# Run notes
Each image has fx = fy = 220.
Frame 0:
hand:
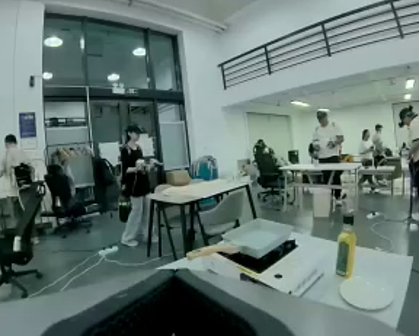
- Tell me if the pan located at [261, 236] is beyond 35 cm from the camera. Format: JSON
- {"value": true}
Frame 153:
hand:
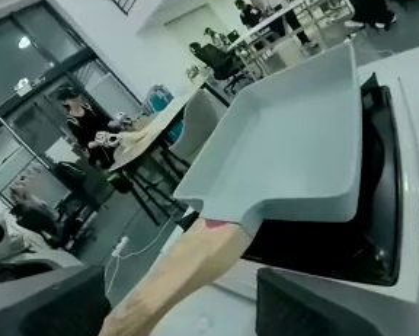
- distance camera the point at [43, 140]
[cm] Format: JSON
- {"value_cm": 346}
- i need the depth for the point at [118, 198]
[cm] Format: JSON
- {"value_cm": 370}
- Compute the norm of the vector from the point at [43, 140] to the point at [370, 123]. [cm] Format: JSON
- {"value_cm": 467}
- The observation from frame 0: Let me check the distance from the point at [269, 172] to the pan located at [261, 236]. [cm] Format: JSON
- {"value_cm": 336}
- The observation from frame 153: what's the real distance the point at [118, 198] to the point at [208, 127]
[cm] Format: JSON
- {"value_cm": 289}
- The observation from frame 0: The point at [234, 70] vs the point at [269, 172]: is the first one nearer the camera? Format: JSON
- {"value": false}
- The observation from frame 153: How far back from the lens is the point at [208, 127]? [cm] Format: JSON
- {"value_cm": 144}
